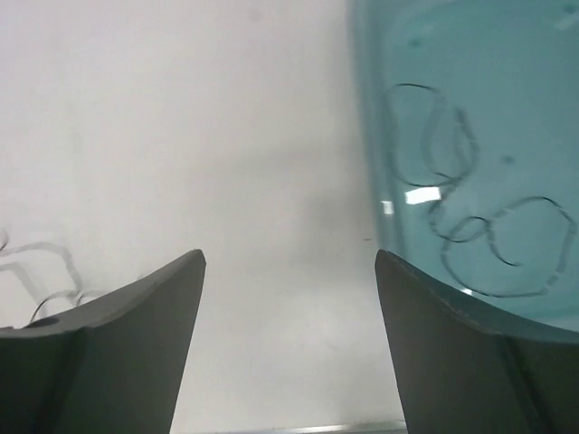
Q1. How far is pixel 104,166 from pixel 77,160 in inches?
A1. 1.3 inches.

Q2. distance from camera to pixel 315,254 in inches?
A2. 14.2 inches.

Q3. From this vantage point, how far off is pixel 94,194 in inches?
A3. 15.2 inches.

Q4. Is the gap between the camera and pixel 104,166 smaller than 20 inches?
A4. Yes.

